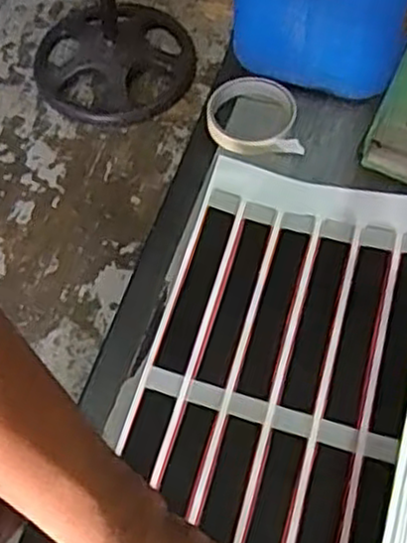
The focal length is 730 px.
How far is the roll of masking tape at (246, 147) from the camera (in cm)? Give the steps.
Endpoints: (205, 116), (296, 116)
Real size ~ 9.1 cm
Apparent size = 296 - 205 = 91 px
Depth = focal length * real size / apparent size = 730 * 9.1 / 91 = 73.0 cm
